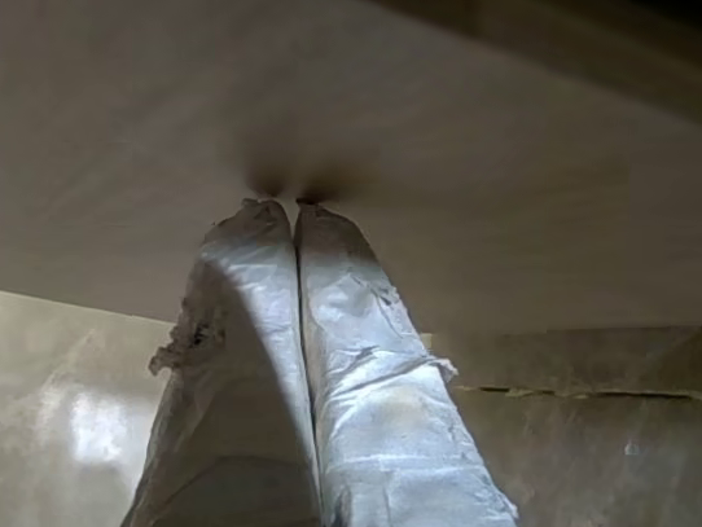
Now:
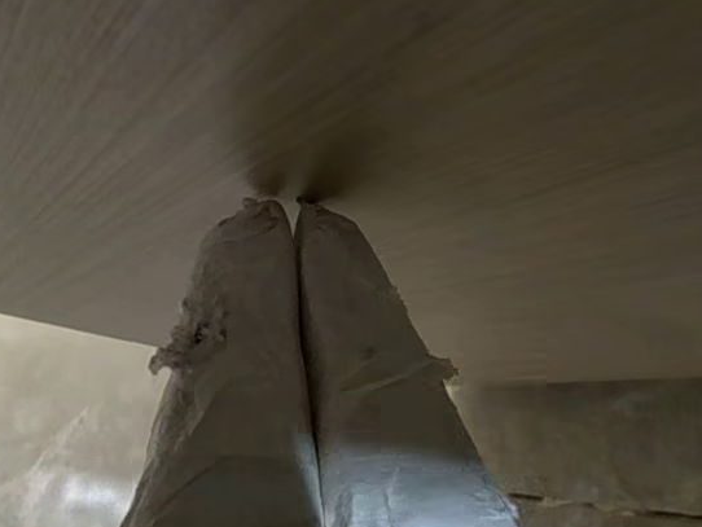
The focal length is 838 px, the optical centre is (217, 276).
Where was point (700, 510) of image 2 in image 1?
[641, 388]
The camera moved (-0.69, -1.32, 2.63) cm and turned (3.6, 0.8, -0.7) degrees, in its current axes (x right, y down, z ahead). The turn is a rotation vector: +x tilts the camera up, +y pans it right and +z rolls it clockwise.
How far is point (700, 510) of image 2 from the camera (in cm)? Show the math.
Match in image 1: (641, 388)
Lens distortion: small
Corrected for the turn = (641, 388) rotated by (-3.6, -0.8, 0.7) degrees = (629, 446)
Disparity in x = 629 - 700 = -71 px
Pixels from centre = 629 - 217 = 412 px
Depth = (focal length · move right - pixels from centre · move ahead) / disparity = (838 · (-0.69) - 412 · 2.63) / (-71) = (-578.22 - 1083.56) / (-71) = -1661.78 / (-71) = 23.4 cm
